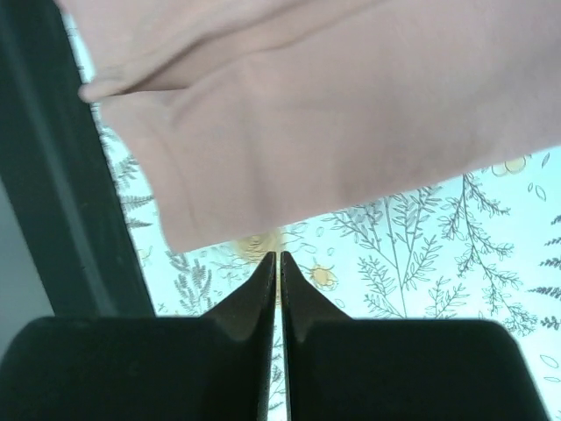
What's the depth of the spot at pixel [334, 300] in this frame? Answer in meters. approx. 0.243 m
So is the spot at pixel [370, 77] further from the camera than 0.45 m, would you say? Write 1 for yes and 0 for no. 0
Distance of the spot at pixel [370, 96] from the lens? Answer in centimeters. approx. 19.7 cm
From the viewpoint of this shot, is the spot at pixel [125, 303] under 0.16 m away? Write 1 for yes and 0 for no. 0
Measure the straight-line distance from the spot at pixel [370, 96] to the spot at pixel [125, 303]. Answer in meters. approx. 0.262 m
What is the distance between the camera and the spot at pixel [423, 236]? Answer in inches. approx. 8.3 in
